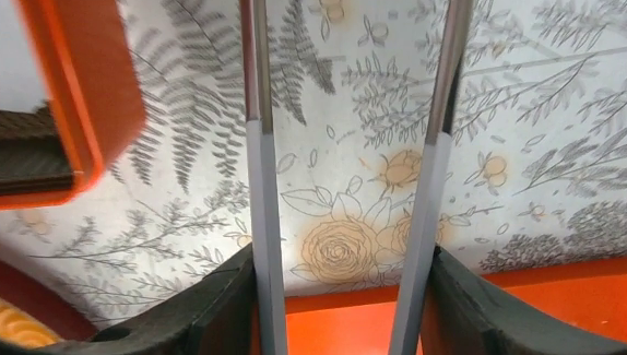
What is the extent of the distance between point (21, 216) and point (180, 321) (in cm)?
19.9

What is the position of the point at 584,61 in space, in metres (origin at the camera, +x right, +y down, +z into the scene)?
(0.120, -0.051, 0.200)

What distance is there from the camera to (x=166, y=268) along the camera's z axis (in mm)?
254

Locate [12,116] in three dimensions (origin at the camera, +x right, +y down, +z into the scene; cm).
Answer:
(-12.7, -2.6, 20.8)

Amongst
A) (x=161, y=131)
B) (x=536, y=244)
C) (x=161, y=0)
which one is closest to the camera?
(x=161, y=0)

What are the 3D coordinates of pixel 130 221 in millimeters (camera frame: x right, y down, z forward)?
(-90, 22, 241)

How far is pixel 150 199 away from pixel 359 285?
0.386 feet

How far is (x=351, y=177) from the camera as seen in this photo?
22.8cm

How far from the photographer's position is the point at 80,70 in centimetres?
16.0

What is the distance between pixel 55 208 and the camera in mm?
238

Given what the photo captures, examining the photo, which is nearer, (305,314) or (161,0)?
(161,0)

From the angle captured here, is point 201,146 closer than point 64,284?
Yes

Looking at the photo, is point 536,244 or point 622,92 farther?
point 536,244

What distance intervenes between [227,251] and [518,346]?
7.95 inches

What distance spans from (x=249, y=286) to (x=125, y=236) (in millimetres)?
158

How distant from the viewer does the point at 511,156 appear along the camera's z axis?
0.221 metres

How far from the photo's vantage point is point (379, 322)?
268 mm

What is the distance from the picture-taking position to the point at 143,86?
0.210 meters

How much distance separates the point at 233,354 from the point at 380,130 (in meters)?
0.143

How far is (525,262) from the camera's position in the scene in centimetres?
24.9

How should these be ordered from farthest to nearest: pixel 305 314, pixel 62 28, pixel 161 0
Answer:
pixel 305 314 → pixel 161 0 → pixel 62 28

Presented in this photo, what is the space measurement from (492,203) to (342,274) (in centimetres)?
8.7

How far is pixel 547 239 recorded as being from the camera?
24.2cm
